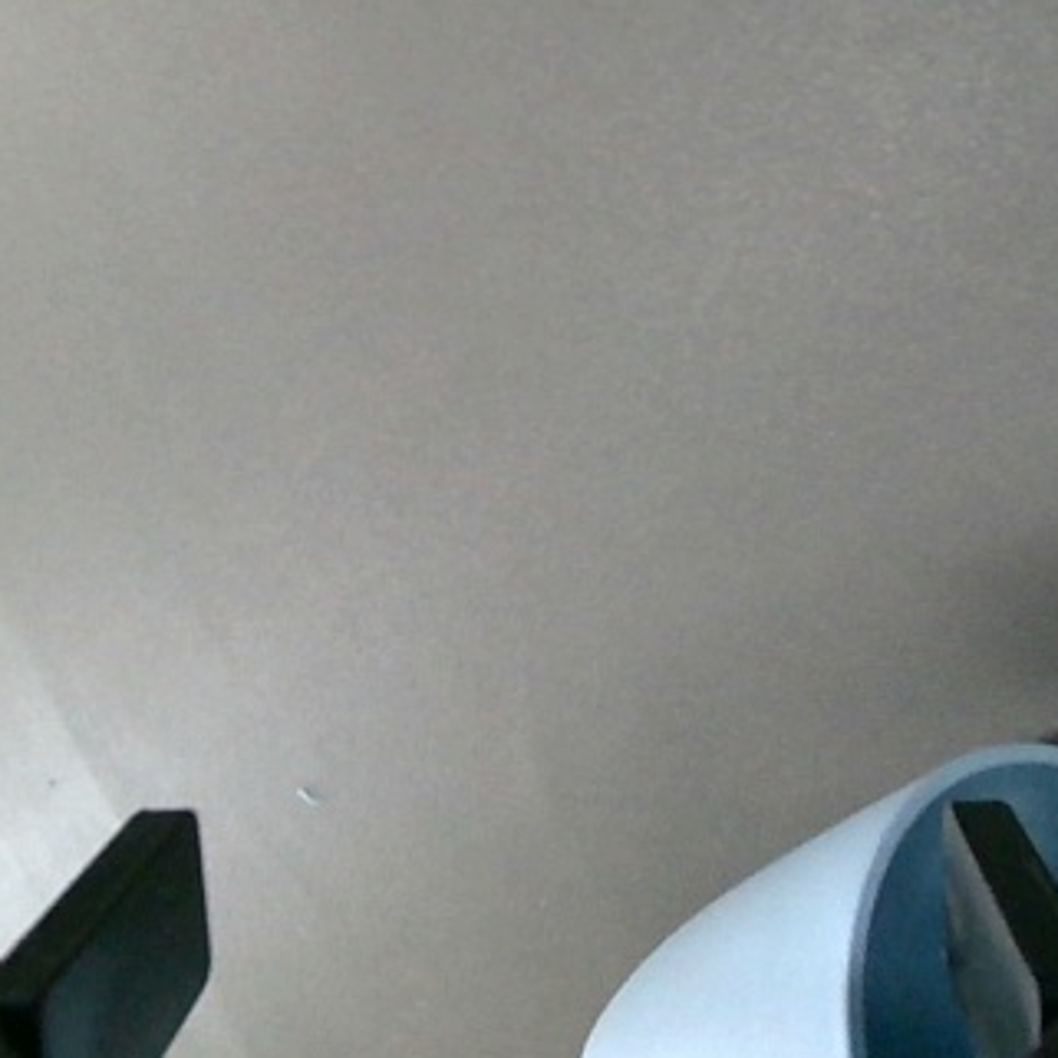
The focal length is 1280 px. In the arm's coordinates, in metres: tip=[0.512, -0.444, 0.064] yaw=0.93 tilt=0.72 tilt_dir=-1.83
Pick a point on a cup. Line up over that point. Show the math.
Cup: at (749, 1036)
Where the gripper would land: (869, 654)
Gap right in the image ~ 0.022 m, ignoring height (the point only appears left of the landing spot because of the viewpoint)
Gap up in the image ~ -0.019 m
Image right, in the arm's axes = (cos(yaw), sin(yaw)) = (cos(0.93), sin(0.93)) = (0.598, 0.802)
Image up, in the arm's axes = (-sin(yaw), cos(yaw)) = (-0.802, 0.598)
Move = gap right * image right + gap up * image up = 0.022 * (0.598, 0.802) + (-0.019) * (-0.802, 0.598) = (0.028, 0.006) m
New position = tip + move = (0.512, -0.444) + (0.028, 0.006) = (0.540, -0.438) m
Length of the move = sqrt(0.028**2 + 0.006**2) = 0.029 m
Lined up to begin with (within 0.02 m)? 0.029 >= 0.02, so no
